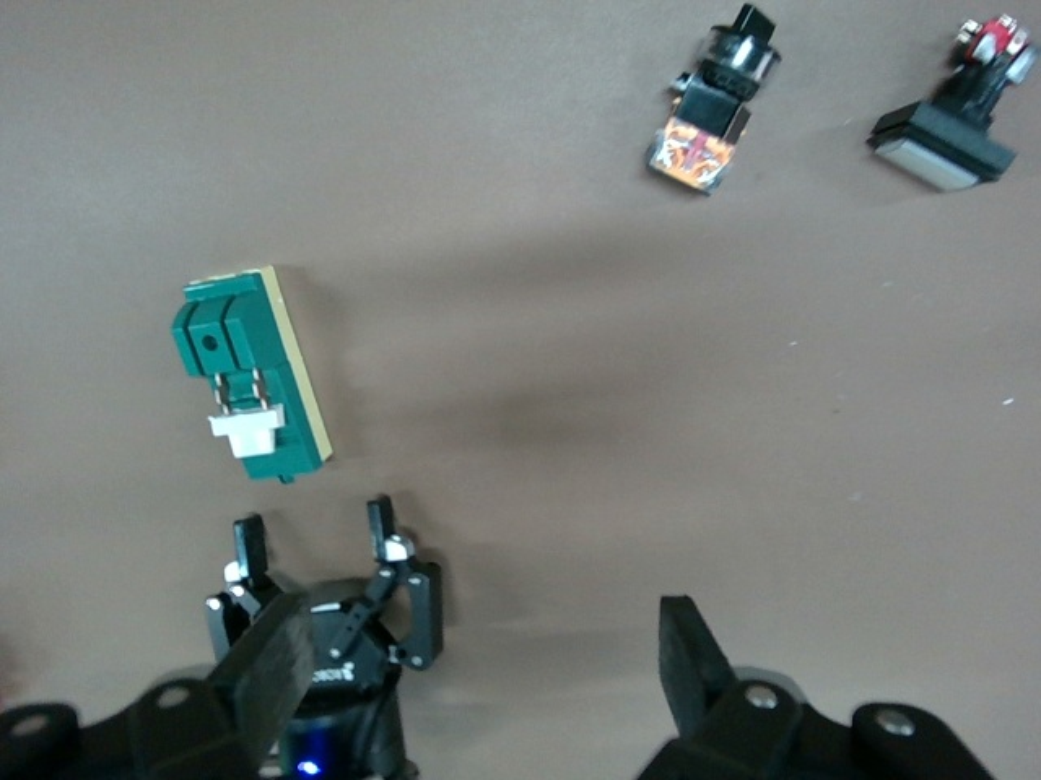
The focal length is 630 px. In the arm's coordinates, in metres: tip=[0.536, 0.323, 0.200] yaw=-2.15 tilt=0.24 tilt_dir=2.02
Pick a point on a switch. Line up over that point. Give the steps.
Switch: at (254, 377)
Where the gripper would land: (549, 379)
Offset right in the picture ≈ -0.158 m
Offset up in the picture ≈ 0.009 m
Picture right, in the arm's axes = (cos(yaw), sin(yaw)) = (cos(-2.15), sin(-2.15)) = (-0.547, -0.837)
Picture up, in the arm's axes = (-sin(yaw), cos(yaw)) = (0.837, -0.547)
Move = offset right × picture right + offset up × picture up = -0.158 × (-0.547, -0.837) + 0.009 × (0.837, -0.547) = (0.094, 0.127) m
New position = tip + move = (0.536, 0.323) + (0.094, 0.127) = (0.630, 0.450) m
Length of the move = √(0.094² + 0.127²) = 0.158 m
Lined up before the move (within 0.02 m)? 0.158 ≥ 0.02, so no
